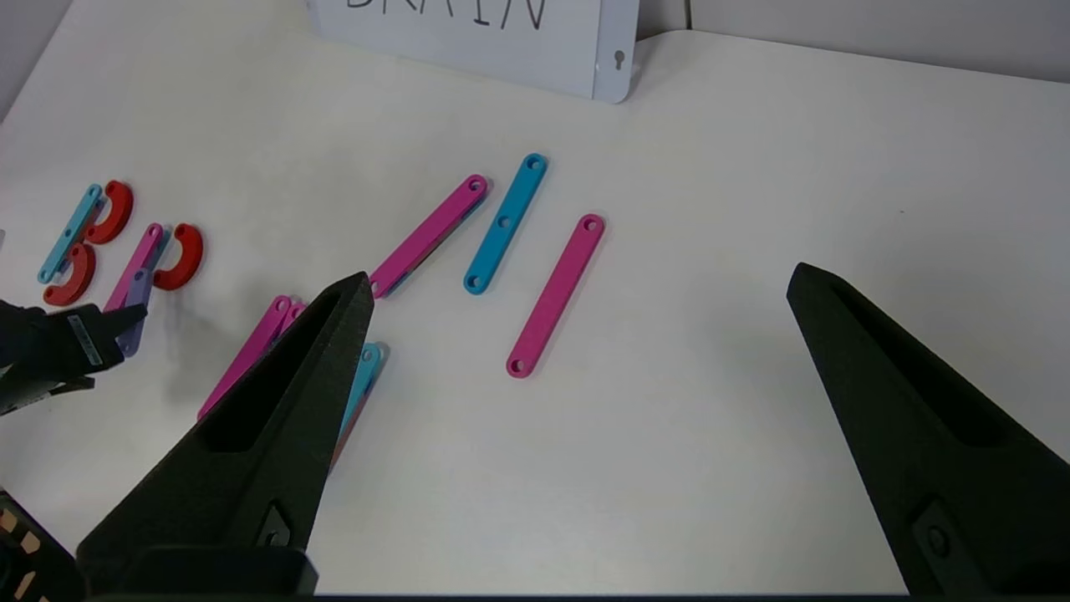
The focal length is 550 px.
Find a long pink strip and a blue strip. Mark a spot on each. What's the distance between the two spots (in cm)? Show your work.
Long pink strip: pixel (280, 308), depth ≈ 46.0 cm
Blue strip: pixel (532, 168), depth ≈ 42.0 cm
Difference across the image ≈ 24.0 cm
Depth difference = 46.0 - 42.0 = 4.0 cm
Straight-line distance = √(difference across the image² + depth difference²) = √(24.0² + 4.0²) = 24.3 cm
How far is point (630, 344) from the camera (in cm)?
36.8
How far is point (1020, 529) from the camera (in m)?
0.073
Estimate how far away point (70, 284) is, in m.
0.564
